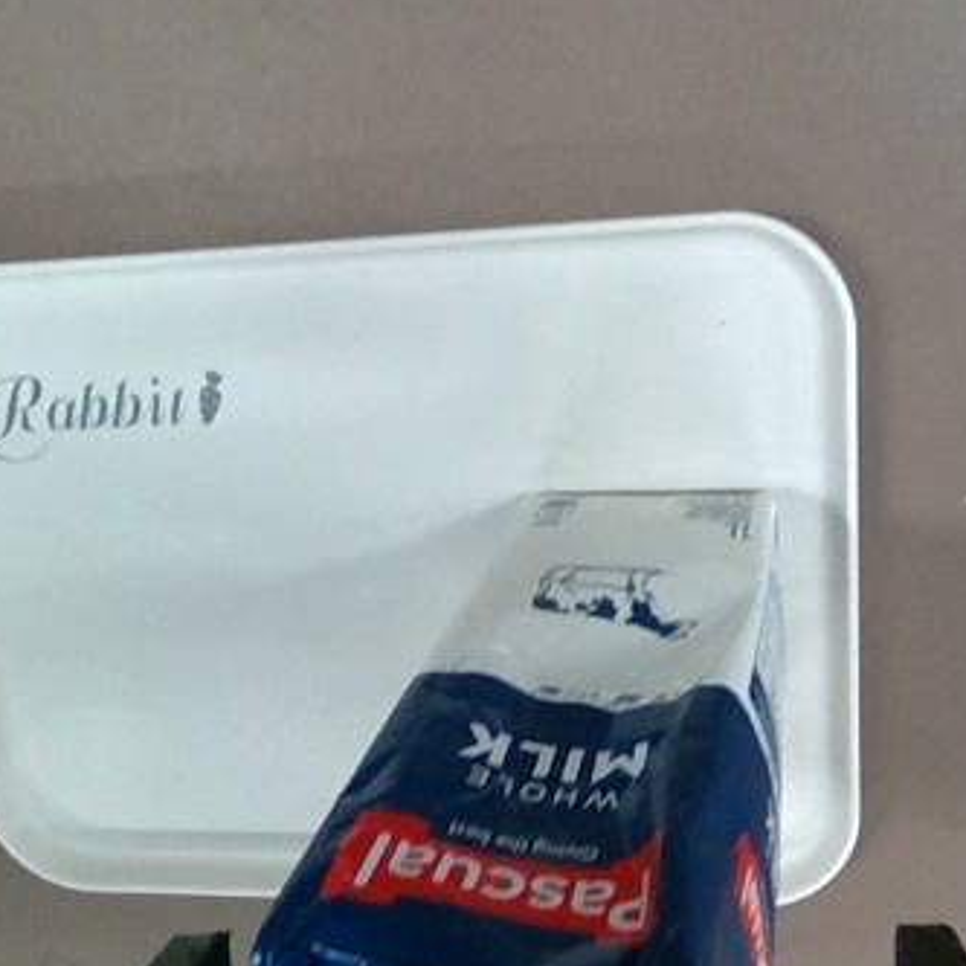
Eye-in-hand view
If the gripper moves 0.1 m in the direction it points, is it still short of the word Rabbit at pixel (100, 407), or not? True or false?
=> true
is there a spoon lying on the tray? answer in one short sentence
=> no, there's no spoon on the tray.
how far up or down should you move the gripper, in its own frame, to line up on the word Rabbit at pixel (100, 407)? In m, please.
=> 0.079 m up
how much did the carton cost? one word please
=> unknown
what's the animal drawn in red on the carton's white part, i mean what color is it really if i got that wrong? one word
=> blue
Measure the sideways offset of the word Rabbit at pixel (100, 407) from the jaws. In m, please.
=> 0.152 m left
